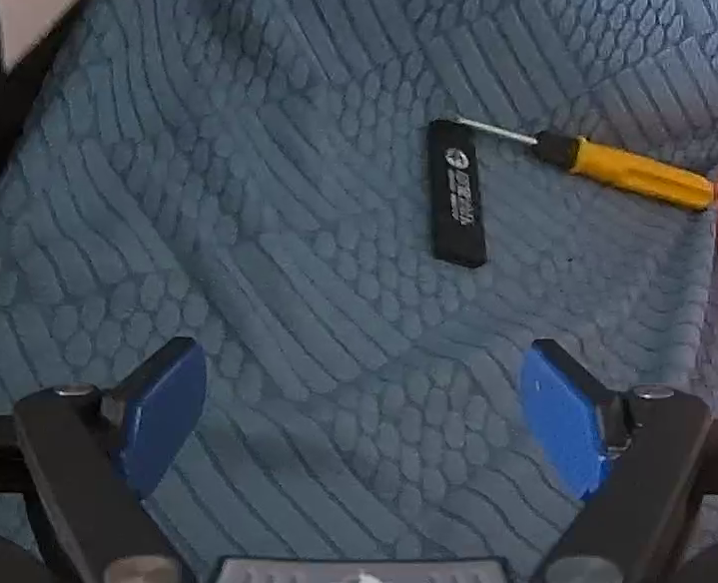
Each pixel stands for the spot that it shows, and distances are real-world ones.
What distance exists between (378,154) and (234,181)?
7.4cm

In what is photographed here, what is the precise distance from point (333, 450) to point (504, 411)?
70 millimetres

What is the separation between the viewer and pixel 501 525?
0.814 feet

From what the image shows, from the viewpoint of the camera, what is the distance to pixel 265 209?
0.289m

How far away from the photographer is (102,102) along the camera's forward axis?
273 millimetres

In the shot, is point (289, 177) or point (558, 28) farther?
point (558, 28)

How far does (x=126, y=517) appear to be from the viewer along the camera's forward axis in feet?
0.243

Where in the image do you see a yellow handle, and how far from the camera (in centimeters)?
(632, 170), 37.3 centimeters

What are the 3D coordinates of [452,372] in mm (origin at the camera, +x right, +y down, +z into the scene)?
(35, 31, 279)

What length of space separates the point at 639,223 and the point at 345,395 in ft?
0.650

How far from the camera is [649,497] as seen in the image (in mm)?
77

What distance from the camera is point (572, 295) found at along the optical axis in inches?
12.67

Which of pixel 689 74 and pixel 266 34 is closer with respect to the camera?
pixel 266 34

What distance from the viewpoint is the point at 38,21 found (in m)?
0.243

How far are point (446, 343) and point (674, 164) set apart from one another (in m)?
0.210

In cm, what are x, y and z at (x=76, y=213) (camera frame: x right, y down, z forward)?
(-10.0, -2.6, 25.3)

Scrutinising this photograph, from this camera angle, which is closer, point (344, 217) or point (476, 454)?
point (476, 454)

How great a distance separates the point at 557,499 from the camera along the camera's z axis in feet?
0.855

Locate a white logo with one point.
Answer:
(454,195)
